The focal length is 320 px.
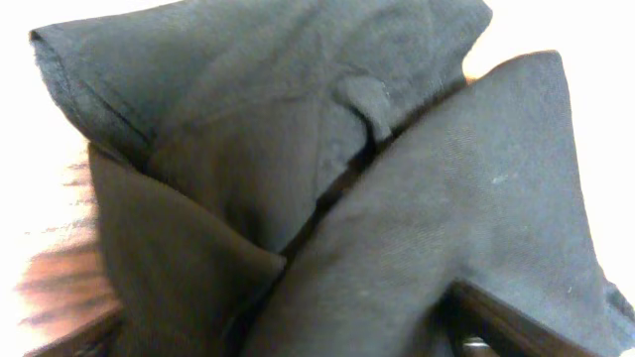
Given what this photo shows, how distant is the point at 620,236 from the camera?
21.1 centimetres

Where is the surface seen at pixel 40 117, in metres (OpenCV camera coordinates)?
(-0.076, -0.017, 0.088)

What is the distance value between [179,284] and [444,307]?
0.078 meters

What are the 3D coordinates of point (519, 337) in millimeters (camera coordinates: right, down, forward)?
(39, 31, 61)

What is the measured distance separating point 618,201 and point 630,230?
24mm

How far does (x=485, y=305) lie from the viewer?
0.074 m

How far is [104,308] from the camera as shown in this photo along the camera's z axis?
96mm

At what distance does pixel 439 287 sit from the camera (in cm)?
9.8

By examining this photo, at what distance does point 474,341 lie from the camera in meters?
0.079

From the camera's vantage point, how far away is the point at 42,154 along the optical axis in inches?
3.54

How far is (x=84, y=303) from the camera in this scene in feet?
0.310

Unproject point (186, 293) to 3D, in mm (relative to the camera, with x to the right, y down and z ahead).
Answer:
(-37, 34, 93)

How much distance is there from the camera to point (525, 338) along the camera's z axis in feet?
0.198

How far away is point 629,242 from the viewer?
0.215m
